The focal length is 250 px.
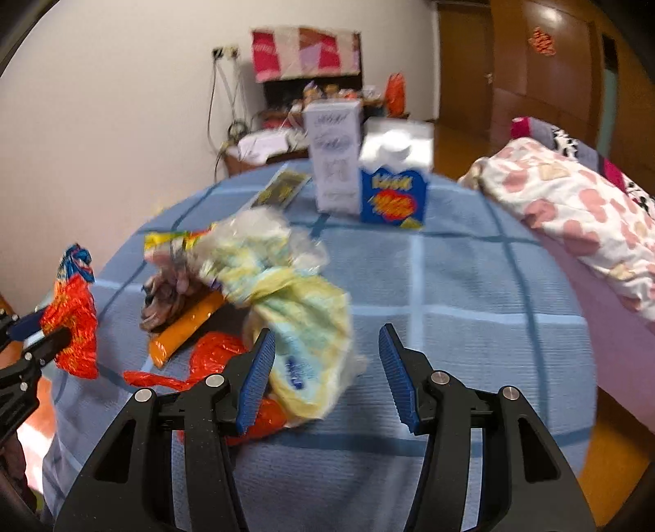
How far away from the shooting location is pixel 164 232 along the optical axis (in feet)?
1.012

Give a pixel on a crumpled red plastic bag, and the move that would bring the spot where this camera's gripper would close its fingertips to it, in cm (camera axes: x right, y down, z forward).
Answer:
(217, 352), offset (-7.0, 1.8, 1.8)

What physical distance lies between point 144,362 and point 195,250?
0.123 metres

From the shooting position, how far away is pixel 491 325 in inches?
6.42

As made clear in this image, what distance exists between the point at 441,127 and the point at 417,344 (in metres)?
3.945

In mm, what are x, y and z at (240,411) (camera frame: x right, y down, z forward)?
(-25, 43, 65)

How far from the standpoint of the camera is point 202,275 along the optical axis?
145 mm

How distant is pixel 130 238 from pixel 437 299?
0.424 m

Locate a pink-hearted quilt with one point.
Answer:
[572,204]

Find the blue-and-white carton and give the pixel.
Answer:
(392, 192)

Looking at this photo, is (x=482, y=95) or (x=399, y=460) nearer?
(x=399, y=460)

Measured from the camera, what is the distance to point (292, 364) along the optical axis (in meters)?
0.123

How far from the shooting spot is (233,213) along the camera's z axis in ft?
1.064

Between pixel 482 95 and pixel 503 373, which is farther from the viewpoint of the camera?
pixel 482 95

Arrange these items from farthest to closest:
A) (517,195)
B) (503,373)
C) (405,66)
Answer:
(405,66), (517,195), (503,373)

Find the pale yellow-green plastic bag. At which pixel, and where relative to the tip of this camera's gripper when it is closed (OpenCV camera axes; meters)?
(294, 303), offset (-0.017, -0.017, 0.008)

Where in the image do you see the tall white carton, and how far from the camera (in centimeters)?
(333, 163), 25.8 centimeters

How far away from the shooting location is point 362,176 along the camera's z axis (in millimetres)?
251

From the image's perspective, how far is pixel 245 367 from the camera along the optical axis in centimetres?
8.5

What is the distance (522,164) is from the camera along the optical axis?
1.741 ft

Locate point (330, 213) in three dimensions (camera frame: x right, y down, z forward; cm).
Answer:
(0.7, -6.6, 30.0)

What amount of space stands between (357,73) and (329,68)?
1.065 feet
